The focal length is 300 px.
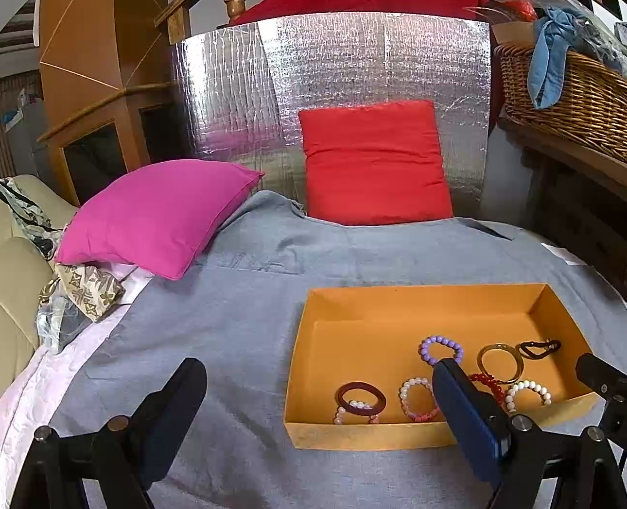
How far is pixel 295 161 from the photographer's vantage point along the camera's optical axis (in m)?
0.950

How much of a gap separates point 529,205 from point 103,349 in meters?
1.347

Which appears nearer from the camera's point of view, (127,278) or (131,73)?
(127,278)

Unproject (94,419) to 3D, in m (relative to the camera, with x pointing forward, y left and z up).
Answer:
(0.285, 0.312, -0.223)

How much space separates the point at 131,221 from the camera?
0.446 meters

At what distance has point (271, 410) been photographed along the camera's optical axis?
31.1cm

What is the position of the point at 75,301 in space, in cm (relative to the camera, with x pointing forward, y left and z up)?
(48.1, 50.8, -8.8)

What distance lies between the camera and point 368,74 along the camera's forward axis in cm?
77.2

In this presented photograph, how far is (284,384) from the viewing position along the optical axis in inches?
13.47

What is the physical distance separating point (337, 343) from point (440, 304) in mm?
153

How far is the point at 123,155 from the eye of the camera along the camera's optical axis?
723 mm

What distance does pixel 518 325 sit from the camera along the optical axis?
360 mm

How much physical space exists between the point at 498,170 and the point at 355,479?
104.4 centimetres

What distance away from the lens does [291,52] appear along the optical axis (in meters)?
0.745

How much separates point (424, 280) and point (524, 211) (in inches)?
32.34

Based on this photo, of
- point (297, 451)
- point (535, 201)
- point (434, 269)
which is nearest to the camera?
point (297, 451)

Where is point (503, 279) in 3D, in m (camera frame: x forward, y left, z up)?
(0.457, -0.342, -0.038)

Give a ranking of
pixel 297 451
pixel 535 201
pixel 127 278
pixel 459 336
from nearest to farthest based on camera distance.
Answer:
pixel 297 451 < pixel 459 336 < pixel 127 278 < pixel 535 201

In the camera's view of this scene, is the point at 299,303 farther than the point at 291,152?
No

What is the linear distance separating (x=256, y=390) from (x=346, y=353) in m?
0.125

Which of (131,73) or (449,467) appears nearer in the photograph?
(449,467)

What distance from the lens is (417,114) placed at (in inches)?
30.69

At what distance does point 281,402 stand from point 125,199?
46.2 centimetres
